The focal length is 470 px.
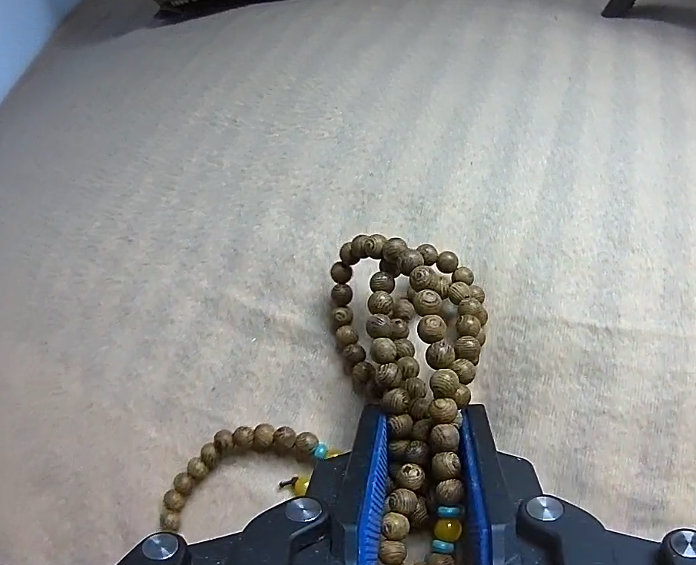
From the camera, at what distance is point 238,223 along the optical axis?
18.0 centimetres

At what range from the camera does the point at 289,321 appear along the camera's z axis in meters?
0.15

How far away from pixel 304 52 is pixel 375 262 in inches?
5.83

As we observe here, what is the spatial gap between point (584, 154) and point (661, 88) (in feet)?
0.20

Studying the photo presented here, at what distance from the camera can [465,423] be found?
108mm

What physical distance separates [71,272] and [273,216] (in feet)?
0.36

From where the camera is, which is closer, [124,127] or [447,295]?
[447,295]

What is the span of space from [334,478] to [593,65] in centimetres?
19.6

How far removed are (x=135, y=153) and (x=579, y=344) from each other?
9.09 inches

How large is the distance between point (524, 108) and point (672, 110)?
6.5 cm

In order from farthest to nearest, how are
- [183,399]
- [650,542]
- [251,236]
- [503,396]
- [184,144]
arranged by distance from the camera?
1. [184,144]
2. [251,236]
3. [183,399]
4. [503,396]
5. [650,542]

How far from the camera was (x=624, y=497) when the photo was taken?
95mm

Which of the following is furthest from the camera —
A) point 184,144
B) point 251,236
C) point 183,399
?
point 184,144

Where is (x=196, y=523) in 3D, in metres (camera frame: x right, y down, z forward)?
(-0.048, 0.071, 0.125)

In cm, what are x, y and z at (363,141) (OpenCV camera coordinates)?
(0.5, -5.6, 18.3)

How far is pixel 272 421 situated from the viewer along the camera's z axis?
135 mm

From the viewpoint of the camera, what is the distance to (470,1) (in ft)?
0.74

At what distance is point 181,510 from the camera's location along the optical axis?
0.13 meters

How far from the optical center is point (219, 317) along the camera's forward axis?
0.523ft

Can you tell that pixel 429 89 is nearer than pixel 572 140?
No

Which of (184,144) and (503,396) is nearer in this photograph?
(503,396)

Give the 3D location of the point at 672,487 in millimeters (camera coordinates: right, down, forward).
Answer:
(81, 53, 91)

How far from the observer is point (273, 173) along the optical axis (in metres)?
0.19
